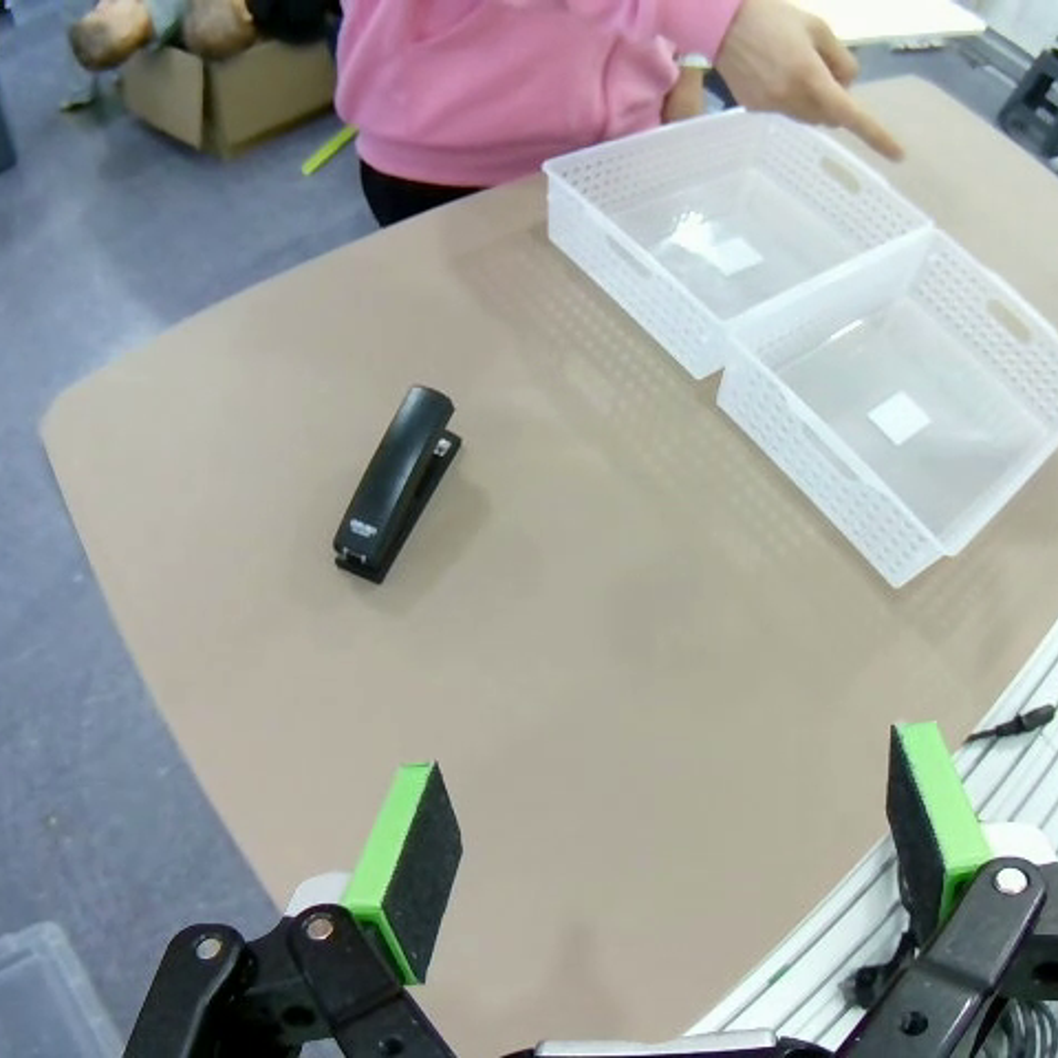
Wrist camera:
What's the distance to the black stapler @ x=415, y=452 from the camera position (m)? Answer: 0.467 metres or so.
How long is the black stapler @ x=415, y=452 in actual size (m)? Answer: Around 0.122 metres, longest side.
